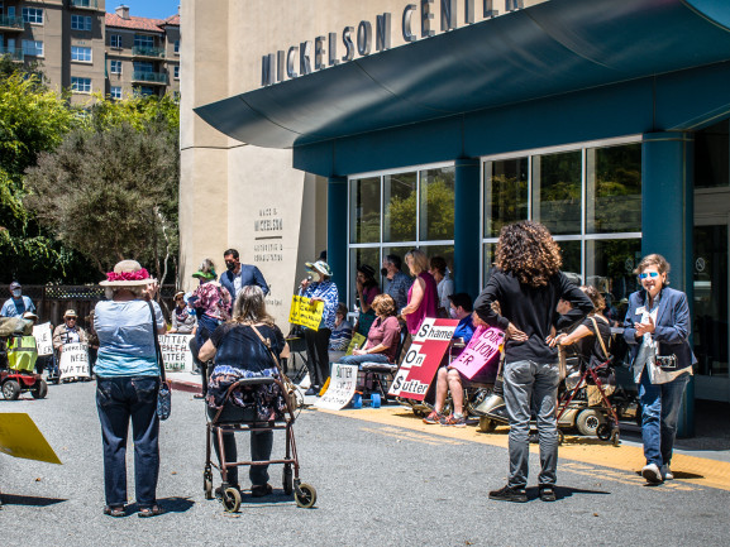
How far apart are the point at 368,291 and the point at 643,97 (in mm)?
5605

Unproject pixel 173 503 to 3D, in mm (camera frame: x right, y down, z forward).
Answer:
(-1453, 1751, 7453)

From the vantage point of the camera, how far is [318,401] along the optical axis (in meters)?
13.9

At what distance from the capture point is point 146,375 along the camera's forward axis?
276 inches

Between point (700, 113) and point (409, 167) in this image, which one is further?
point (409, 167)

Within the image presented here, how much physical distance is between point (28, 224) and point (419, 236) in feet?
81.8

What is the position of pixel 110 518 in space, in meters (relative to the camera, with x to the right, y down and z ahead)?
(-1.81, 1.75, 6.98)

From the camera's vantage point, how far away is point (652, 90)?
11.0 metres

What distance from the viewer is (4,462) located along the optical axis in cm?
951

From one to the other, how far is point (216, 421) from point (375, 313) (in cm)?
744

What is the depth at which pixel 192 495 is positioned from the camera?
7.75 metres

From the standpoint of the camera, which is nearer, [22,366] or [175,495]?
[175,495]

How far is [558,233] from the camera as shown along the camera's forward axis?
1315 cm

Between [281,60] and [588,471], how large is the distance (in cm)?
1064

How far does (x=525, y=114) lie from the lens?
43.3 ft

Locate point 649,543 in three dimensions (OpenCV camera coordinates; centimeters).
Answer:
(179, 170, 627)

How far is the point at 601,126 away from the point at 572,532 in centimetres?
642

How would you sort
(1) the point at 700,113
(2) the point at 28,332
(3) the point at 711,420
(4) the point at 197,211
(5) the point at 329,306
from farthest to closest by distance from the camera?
(4) the point at 197,211 → (2) the point at 28,332 → (5) the point at 329,306 → (3) the point at 711,420 → (1) the point at 700,113

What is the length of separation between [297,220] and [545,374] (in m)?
13.7

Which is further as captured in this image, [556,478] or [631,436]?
[631,436]

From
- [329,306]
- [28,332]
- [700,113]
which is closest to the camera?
[700,113]

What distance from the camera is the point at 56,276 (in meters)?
39.7

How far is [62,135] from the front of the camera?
37.7 m
